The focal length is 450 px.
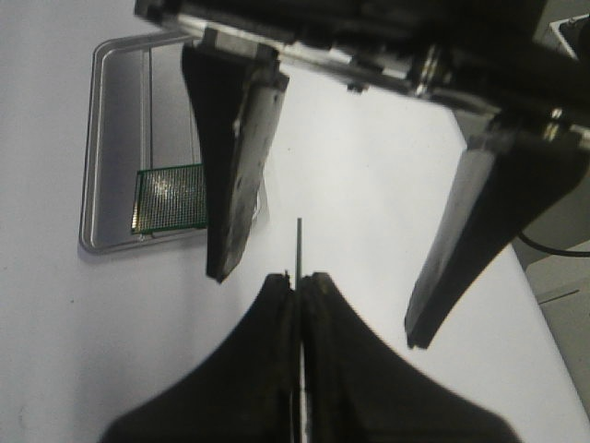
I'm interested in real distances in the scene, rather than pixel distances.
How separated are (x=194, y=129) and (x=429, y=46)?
321 mm

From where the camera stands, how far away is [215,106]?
0.420ft

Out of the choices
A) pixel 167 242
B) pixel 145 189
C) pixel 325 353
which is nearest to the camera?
pixel 325 353

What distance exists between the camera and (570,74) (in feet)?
0.376

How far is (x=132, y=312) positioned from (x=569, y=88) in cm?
31.4

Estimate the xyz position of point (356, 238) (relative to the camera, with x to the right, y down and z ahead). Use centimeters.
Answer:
(4.7, 2.9, 35.3)

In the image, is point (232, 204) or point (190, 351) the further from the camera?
point (190, 351)

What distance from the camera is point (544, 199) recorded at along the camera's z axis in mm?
118

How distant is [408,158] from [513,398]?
0.192 meters

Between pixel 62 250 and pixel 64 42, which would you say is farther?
pixel 64 42

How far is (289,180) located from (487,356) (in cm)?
19.7

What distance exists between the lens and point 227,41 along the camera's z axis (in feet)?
0.416

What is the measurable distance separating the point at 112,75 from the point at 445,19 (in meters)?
0.419

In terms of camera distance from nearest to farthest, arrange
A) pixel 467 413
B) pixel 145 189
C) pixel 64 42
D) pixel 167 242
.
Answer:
pixel 467 413, pixel 167 242, pixel 145 189, pixel 64 42

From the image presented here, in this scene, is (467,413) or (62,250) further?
(62,250)

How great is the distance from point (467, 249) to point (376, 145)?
0.272 meters

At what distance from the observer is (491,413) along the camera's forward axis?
60 mm

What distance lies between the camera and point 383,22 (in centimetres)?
11.6

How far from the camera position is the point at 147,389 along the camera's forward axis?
1.025ft

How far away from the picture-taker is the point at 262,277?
345mm

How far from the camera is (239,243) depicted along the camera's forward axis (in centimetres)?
15.4

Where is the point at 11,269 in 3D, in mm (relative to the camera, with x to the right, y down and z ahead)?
(-226, 55, 363)

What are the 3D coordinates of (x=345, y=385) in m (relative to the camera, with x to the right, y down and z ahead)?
(0.008, 0.028, 0.069)
